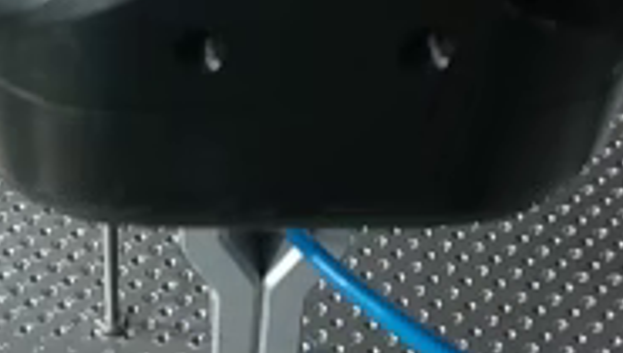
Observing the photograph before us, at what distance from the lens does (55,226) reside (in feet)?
2.071

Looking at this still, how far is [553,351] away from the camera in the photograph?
1.984 feet

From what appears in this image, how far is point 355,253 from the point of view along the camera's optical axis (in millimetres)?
647

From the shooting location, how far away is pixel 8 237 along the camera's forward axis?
61.8cm

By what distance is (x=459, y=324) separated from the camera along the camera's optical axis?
0.611 metres

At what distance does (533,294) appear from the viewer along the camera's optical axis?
2.090 feet

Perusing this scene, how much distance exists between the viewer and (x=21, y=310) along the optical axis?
22.62 inches

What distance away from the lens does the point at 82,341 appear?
56.5 cm

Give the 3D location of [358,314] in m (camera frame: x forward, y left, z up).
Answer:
(0.607, -0.028, -0.081)

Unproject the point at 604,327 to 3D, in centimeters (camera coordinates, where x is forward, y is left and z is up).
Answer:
(62.3, -17.0, -9.0)

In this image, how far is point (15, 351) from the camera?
1.814 ft

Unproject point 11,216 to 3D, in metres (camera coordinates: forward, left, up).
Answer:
(0.632, 0.189, -0.024)
